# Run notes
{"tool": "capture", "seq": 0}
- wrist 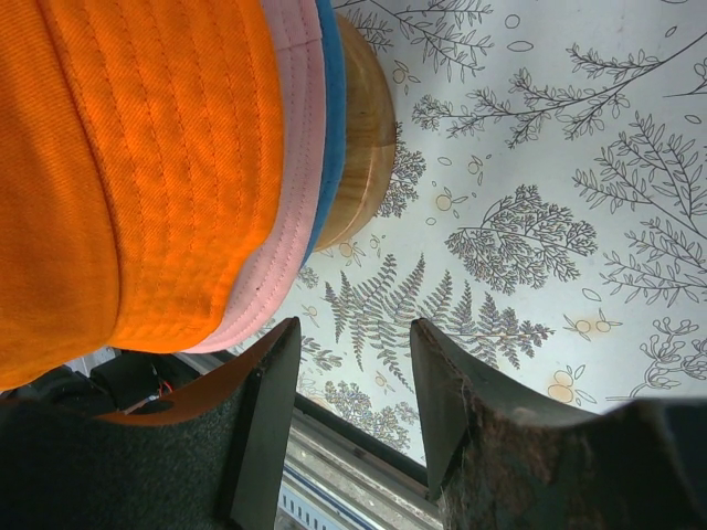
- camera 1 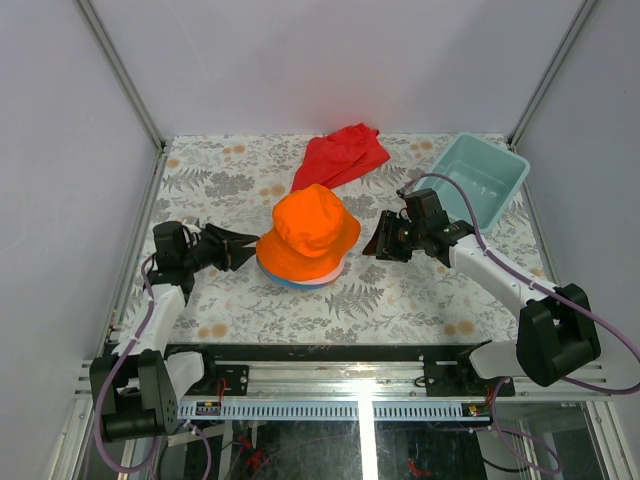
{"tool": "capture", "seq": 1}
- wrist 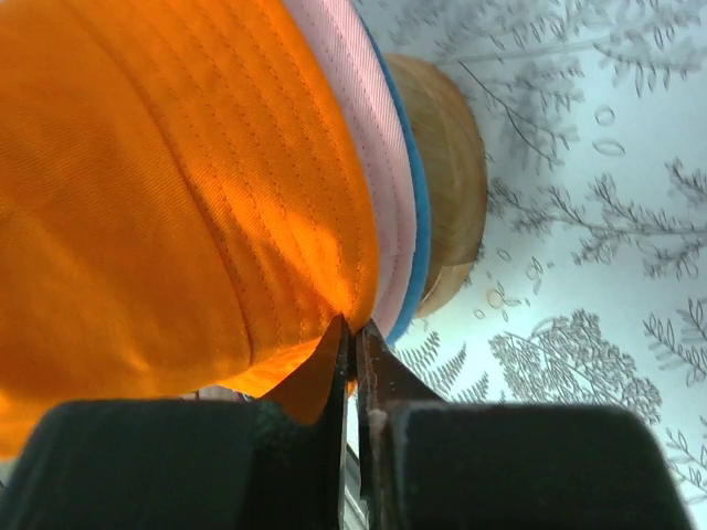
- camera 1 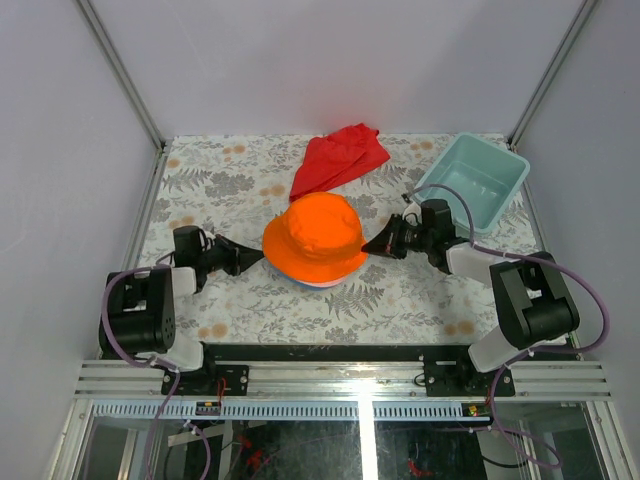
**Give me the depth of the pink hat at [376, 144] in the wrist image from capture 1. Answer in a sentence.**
The range from the camera to the pink hat at [376, 144] in the wrist image from capture 1 is 131 millimeters.

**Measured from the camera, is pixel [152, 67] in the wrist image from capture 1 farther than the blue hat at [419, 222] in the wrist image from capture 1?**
No

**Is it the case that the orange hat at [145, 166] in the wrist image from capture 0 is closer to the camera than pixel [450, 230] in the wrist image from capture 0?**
Yes

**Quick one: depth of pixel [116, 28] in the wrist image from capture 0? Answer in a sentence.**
Pixel [116, 28] in the wrist image from capture 0 is at a depth of 107 millimeters.

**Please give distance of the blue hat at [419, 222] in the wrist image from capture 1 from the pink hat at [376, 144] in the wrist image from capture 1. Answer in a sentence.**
The real-world distance between the blue hat at [419, 222] in the wrist image from capture 1 and the pink hat at [376, 144] in the wrist image from capture 1 is approximately 29 millimeters.

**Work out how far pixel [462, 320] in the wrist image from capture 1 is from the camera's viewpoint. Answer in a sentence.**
The image puts pixel [462, 320] in the wrist image from capture 1 at a depth of 229 millimeters.

